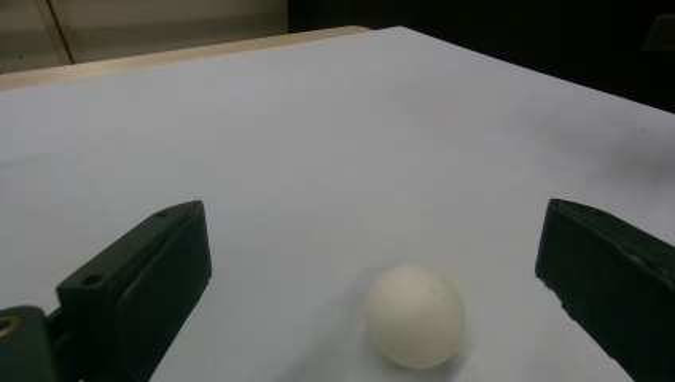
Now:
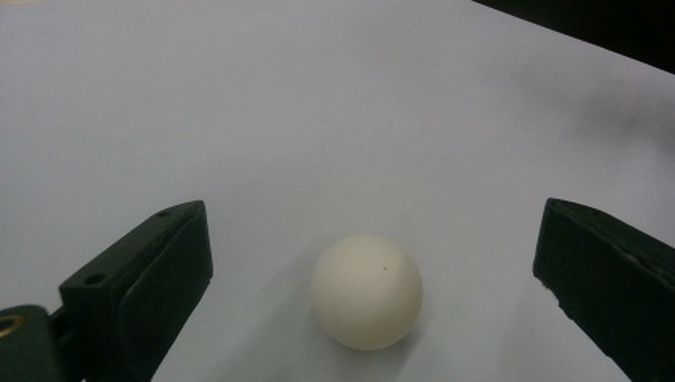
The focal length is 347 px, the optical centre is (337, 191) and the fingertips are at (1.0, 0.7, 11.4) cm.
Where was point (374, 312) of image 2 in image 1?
[424, 330]
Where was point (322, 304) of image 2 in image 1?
[376, 323]
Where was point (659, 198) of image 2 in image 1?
out of view
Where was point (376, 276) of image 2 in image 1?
[423, 297]
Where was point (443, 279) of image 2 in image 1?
[482, 310]
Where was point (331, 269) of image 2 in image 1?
[384, 293]
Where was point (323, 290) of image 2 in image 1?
[378, 310]
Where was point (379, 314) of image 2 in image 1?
[428, 332]
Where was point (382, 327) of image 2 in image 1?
[431, 344]
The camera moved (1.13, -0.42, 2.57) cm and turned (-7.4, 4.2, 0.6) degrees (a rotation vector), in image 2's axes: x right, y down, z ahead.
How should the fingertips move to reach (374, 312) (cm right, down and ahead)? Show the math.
Match in image 1: (424, 330)
Lens distortion: small
Corrected for the turn = (424, 330) rotated by (7.4, -4.2, -0.6) degrees = (396, 278)
Parallax in y = 278 - 312 = -34 px
Pixels from centre = 278 - 191 = 87 px
Depth = (focal length * move down - pixels from centre * move ahead) / parallax = (347 * (-0.42) - 87 * 2.57) / (-34) = (-145.74 - 223.59) / (-34) = -369.33 / (-34) = 10.9 cm
Right of the camera = (x - centre x) * depth / focal length = (374 - 337) * 10.9 / 347 = 1.2 cm
Down from the camera = (y - centre y) * depth / focal length = (312 - 191) * 10.9 / 347 = 3.8 cm
Offset = (right, down, depth) - fingertips = (1.2, 3.8, 10.9) - (1.0, 0.7, 11.4) = (0.2, 3.1, -0.5) cm
Is that point where the fingertips would close? no
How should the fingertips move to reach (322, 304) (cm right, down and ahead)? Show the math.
Match in image 1: (376, 323)
Lens distortion: small
Corrected for the turn = (376, 323) rotated by (7.4, -4.2, -0.6) degrees = (350, 273)
Parallax in y = 273 - 304 = -31 px
Pixels from centre = 273 - 191 = 82 px
Depth = (focal length * move down - pixels from centre * move ahead) / parallax = (347 * (-0.42) - 82 * 2.57) / (-31) = (-145.74 - 210.74) / (-31) = -356.48 / (-31) = 11.5 cm
Right of the camera = (x - centre x) * depth / focal length = (322 - 337) * 11.5 / 347 = -0.5 cm
Down from the camera = (y - centre y) * depth / focal length = (304 - 191) * 11.5 / 347 = 3.7 cm
Offset = (right, down, depth) - fingertips = (-0.5, 3.7, 11.5) - (1.0, 0.7, 11.4) = (-1.5, 3.0, 0.1) cm
Is that point where the fingertips would close? no
